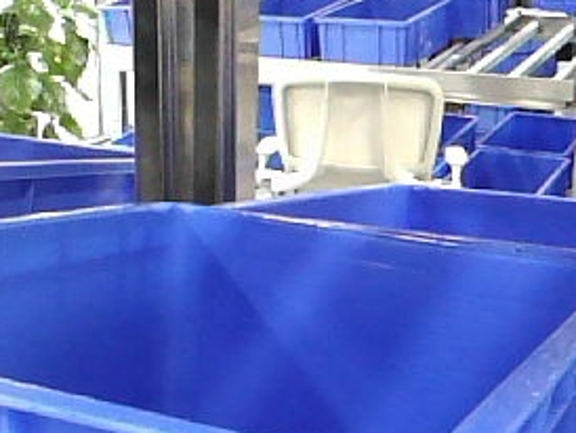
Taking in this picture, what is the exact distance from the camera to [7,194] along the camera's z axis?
984 millimetres

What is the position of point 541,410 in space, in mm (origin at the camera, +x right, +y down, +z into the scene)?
(84, 65, 338)

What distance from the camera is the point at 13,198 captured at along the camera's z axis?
981 mm

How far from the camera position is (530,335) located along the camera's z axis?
61.1 centimetres

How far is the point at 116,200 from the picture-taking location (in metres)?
1.058

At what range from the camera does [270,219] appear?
685 millimetres

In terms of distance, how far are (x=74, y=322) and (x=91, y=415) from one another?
14.21 inches

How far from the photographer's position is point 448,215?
3.333 ft

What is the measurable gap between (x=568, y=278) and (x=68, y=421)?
0.408 meters

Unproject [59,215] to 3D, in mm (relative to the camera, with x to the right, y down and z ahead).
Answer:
(-131, 0, 596)

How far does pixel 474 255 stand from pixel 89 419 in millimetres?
407

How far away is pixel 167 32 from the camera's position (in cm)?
91.6

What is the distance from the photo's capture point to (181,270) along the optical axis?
0.718 m

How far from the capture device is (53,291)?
58.3 cm

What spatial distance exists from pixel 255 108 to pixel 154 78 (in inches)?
4.01

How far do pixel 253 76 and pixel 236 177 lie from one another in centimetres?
9.8

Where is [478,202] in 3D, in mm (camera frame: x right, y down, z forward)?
(185, -12, 1005)
